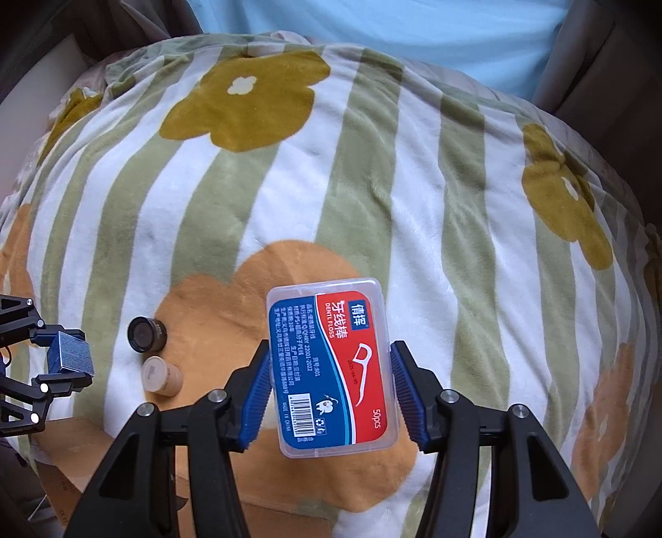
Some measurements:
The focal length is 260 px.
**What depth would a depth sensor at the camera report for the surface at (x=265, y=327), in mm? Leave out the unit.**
206

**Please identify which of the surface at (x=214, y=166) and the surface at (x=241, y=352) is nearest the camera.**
surface at (x=241, y=352)

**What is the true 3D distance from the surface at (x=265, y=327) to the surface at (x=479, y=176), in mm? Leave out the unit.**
342

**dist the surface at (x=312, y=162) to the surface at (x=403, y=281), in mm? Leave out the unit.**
167

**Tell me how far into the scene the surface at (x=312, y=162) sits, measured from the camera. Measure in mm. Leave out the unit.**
272

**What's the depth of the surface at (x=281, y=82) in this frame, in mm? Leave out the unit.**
304

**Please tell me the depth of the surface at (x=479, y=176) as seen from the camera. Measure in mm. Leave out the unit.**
303

